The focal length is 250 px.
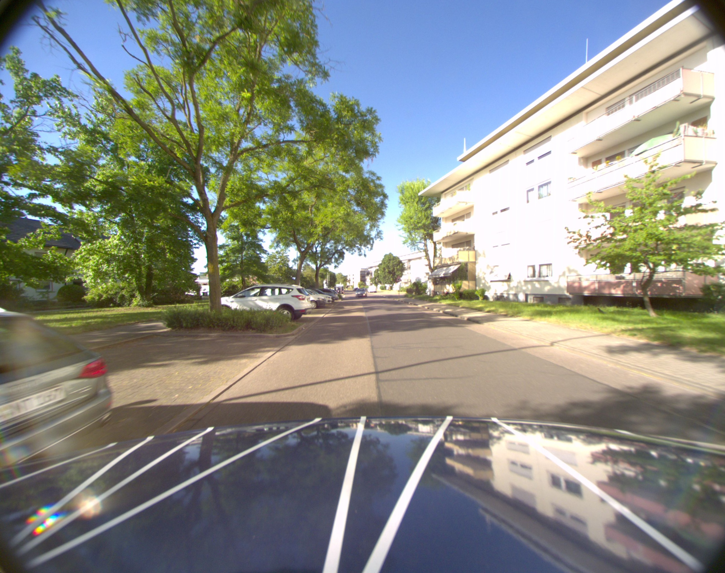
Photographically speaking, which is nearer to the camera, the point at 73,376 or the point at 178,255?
the point at 73,376

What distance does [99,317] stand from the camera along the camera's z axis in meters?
14.6

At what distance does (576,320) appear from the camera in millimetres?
9229

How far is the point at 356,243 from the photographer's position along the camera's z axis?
36.5 m

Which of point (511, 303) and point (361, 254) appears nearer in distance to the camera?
point (511, 303)

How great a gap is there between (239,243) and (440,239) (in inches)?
930

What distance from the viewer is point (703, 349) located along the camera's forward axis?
5.49 m

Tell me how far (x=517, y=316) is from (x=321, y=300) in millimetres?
12559

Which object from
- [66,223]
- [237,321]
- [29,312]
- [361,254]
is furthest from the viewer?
[361,254]

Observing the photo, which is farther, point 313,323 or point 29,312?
point 29,312

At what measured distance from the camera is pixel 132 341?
764 cm

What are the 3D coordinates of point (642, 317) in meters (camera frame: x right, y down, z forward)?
(10.72, 1.10, 9.79)

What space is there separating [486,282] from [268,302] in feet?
61.9

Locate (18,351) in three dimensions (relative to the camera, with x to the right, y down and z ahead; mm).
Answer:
(-2820, 504, 2080)

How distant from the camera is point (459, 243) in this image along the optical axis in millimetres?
26416

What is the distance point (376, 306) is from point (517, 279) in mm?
11033

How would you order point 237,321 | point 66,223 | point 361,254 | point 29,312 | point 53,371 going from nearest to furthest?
point 53,371
point 237,321
point 66,223
point 29,312
point 361,254

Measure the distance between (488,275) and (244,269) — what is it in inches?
1079

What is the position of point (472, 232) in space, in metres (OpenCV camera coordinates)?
(9.97, -5.23, 23.41)

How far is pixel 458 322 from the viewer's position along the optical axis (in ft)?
38.4

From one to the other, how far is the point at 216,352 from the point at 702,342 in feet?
39.1

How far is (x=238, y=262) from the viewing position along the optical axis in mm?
32094

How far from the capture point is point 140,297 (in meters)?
19.3
